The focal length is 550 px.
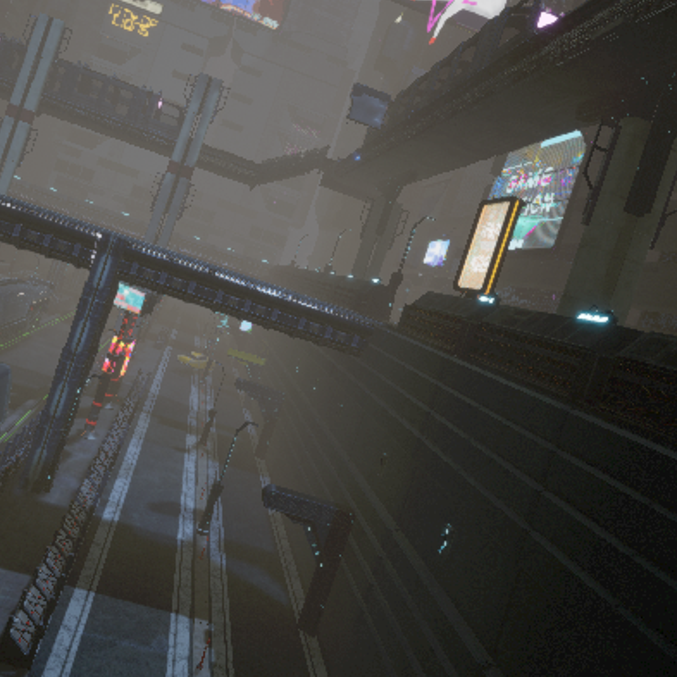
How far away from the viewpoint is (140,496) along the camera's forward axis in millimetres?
27668

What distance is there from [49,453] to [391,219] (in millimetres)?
30094

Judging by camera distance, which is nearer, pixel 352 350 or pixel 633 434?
pixel 633 434

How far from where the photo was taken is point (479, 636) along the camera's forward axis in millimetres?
14534

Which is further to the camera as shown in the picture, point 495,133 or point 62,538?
point 495,133

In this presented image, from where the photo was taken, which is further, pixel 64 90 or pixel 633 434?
pixel 64 90

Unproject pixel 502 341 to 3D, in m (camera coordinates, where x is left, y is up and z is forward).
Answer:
(-4.69, 0.04, 17.31)

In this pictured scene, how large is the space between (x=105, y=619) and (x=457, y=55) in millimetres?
29519

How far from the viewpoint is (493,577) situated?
14.6 m

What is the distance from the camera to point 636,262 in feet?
63.6

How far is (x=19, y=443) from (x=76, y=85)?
36404mm

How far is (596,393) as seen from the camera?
43.8 feet

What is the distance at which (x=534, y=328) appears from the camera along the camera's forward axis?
1641 cm

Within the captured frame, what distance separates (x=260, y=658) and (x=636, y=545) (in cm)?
1425

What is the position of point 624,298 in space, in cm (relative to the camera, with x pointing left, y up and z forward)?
(-912, 148, 1946)

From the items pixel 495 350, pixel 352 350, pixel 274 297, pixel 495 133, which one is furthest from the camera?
pixel 495 133

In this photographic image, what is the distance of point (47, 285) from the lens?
50.8 metres

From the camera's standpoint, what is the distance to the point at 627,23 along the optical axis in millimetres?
16820

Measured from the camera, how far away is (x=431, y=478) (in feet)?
59.8

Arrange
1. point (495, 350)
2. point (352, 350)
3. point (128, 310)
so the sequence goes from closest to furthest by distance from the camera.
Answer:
point (495, 350)
point (352, 350)
point (128, 310)

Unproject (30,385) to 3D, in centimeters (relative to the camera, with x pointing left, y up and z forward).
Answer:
(2329, -346, 3944)

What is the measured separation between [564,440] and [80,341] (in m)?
21.5

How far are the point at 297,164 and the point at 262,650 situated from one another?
38.7 metres
